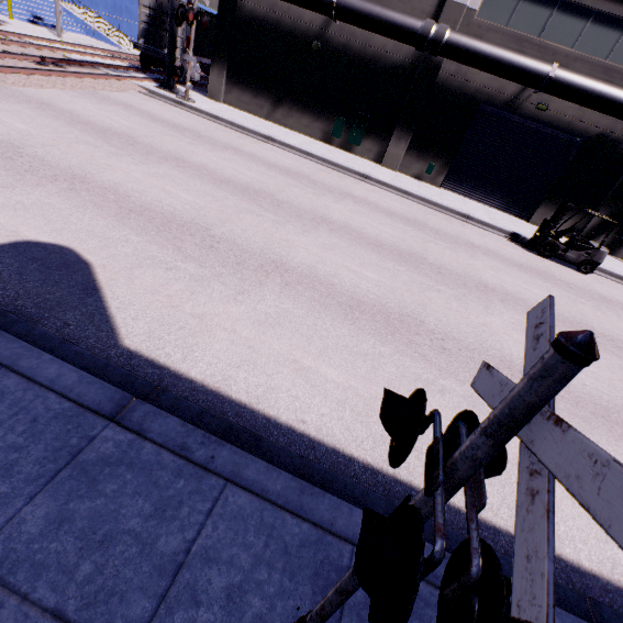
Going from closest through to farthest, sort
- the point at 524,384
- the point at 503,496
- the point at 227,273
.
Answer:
1. the point at 524,384
2. the point at 503,496
3. the point at 227,273

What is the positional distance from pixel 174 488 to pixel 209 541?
53cm

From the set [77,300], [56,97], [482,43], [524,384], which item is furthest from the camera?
[482,43]

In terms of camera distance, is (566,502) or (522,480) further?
(566,502)

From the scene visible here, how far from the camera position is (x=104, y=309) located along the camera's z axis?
15.9ft

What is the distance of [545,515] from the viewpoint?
1.02 m

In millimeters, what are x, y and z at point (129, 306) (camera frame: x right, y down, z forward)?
(-2636, -85, 5052)

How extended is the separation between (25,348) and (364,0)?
1932 cm

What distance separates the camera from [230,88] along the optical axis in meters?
19.9

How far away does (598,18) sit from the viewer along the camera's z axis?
14.6 metres

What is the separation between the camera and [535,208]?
18535mm

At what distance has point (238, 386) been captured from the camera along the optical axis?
452 centimetres

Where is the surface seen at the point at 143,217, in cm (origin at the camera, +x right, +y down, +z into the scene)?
(-351, -198, 725)

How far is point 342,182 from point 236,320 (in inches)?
436

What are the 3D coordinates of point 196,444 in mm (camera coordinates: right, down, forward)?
(-1116, 1278, 3424)

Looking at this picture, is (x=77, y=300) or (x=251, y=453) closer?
(x=251, y=453)

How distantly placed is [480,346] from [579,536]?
3.53 meters

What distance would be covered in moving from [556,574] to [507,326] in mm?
5504

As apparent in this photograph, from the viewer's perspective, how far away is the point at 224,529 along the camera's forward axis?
2957 millimetres

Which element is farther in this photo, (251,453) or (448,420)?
(448,420)

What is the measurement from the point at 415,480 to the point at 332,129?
19.3 metres

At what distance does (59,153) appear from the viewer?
8.52m

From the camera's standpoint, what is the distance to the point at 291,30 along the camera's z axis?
17706mm
